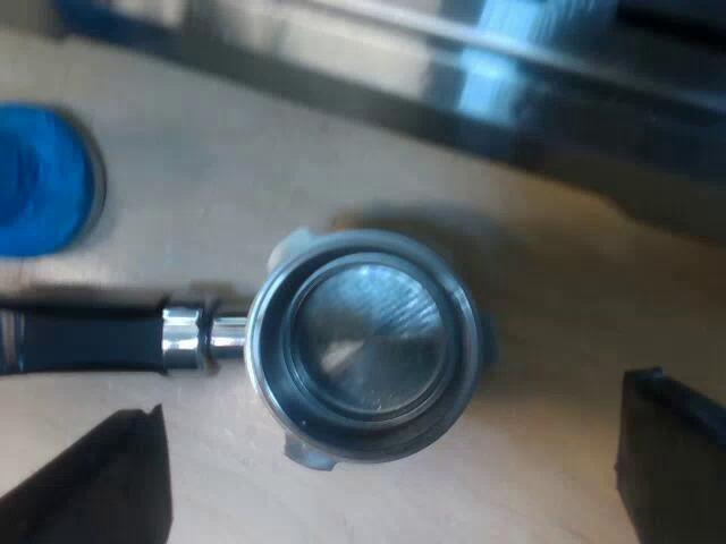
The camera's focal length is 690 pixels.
Find which of the spot at pixel <619, 155> and the holder seen at <363, 346> lies farther from the camera. Tell me briefly. The holder seen at <363, 346> sits farther back.
What's the range from the camera to the blue tamper seen at <40, 181>? Tell me briefly. About 20.4cm from the camera.
How far is it from the spot at pixel <145, 494> over to the blue tamper seen at <40, 181>? Tell me briefly. About 14.0cm apart.
What's the depth of the spot at pixel <237, 331> in this frame? Tell me briefly. Roughly 20.3cm.
Distance of the spot at pixel <176, 309> relative to the holder seen at <363, 346>? Tell me briefly. I'd say 6.1cm.
Can you tell if the spot at pixel <176, 309> is more than 13cm away from the camera? Reply YES or NO. YES
Which is farther away in this picture, the spot at pixel <145, 494> or the spot at pixel <564, 155>? Tell me briefly. My answer is the spot at pixel <564, 155>.
How much distance separates the camera from the spot at pixel <398, 175>? Tell me briefly. The spot at pixel <398, 175> sits about 20.4cm away.
